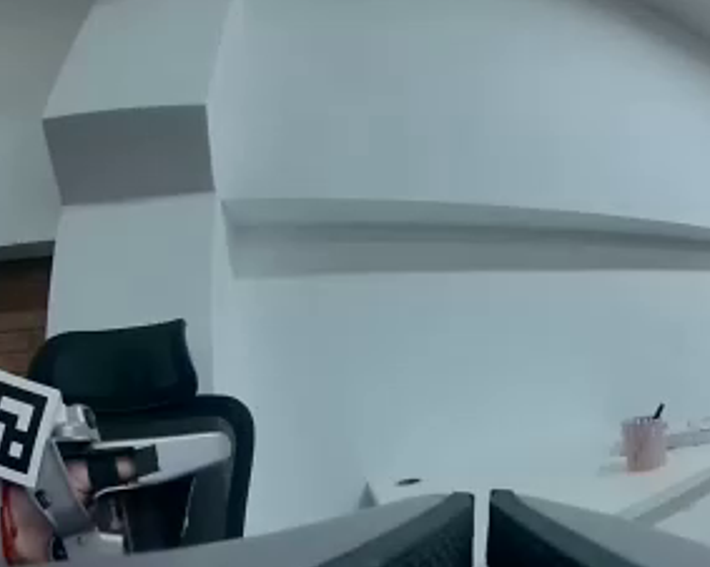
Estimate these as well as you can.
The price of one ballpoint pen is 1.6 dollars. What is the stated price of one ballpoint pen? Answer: The stated price of one ballpoint pen is 1.6 dollars.
Estimate the true distance between the pen holder at pixel [646, 442] and the table at pixel [693, 480]. Answer: approx. 12.3 cm
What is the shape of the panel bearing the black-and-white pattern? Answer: Square
Does the spot at pixel [538, 13] appear deeper in the image than the spot at pixel [440, 482]? Answer: yep
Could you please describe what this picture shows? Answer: The picture shows a room with pale walls, a black office chair on the left beside a device bearing a black-and-white square marker, and a white surface on the right holding a pink container.
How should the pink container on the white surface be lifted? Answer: Upright, with a gentle grip
Which is the far one, the spot at pixel [666, 206] or the pen holder at pixel [646, 442]? Answer: the spot at pixel [666, 206]
For my depth test, please say which of the spot at pixel [219, 302] and the table at pixel [693, 480] is the farther object. Answer: the spot at pixel [219, 302]
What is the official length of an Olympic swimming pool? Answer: An Olympic swimming pool is 50 metres long.
